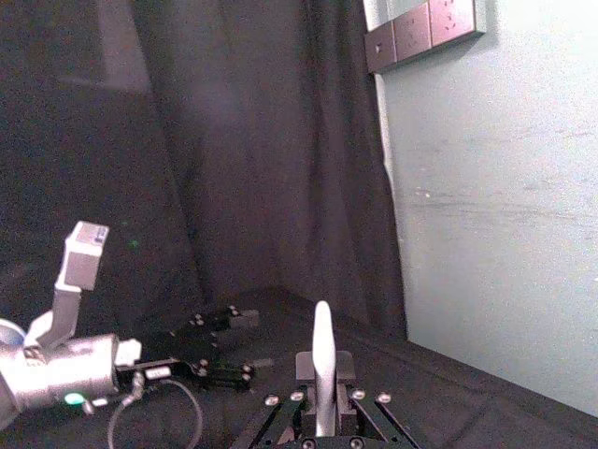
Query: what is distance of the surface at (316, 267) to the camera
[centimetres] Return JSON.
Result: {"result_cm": 91.5}
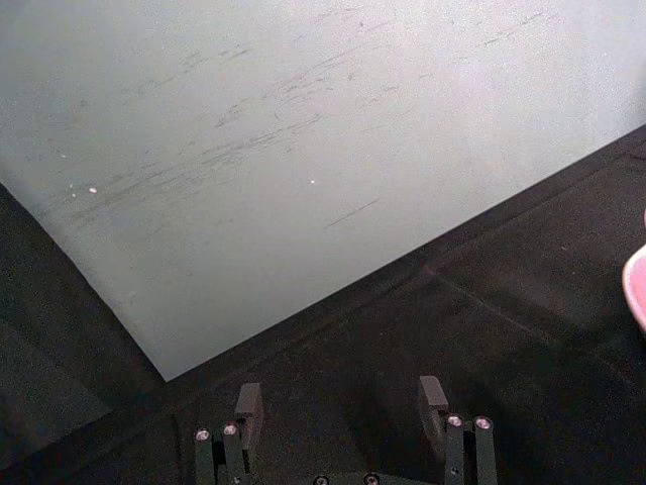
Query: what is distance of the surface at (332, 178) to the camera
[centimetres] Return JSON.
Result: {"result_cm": 72.1}
